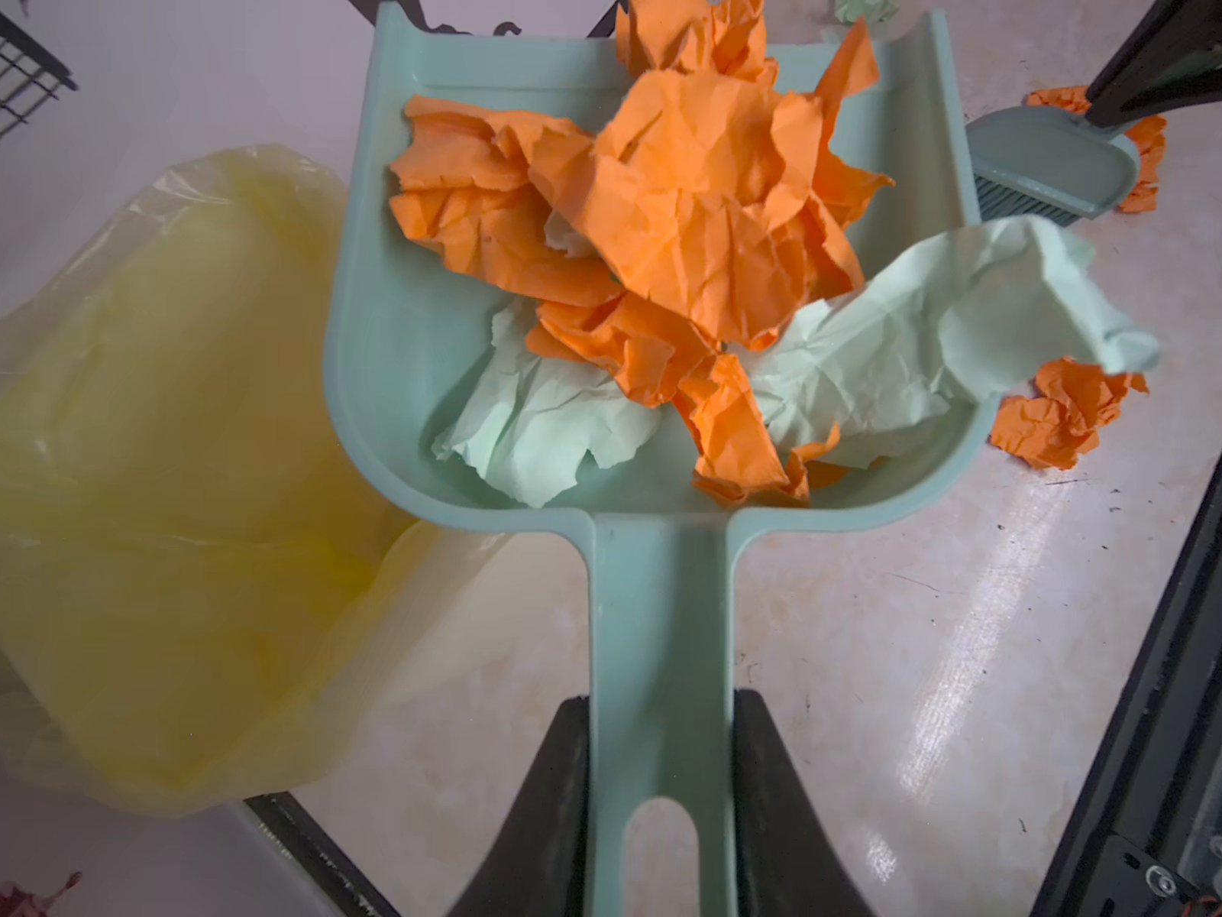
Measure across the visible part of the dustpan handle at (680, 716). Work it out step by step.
Actual size ≈ 2.2 cm
Edge pixels: (590, 716), (731, 716)
Size in the image = 731 - 590 = 141 px
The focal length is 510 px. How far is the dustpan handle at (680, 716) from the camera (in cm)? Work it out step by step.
Depth = focal length × actual size / size in the image = 510 × 2.2 / 141 = 8.0 cm
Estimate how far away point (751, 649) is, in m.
0.413
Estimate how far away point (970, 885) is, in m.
0.359
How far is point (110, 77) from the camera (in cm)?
32.1
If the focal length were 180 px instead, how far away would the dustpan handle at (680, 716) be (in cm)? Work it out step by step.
Depth = focal length × actual size / size in the image = 180 × 2.2 / 141 = 2.8 cm
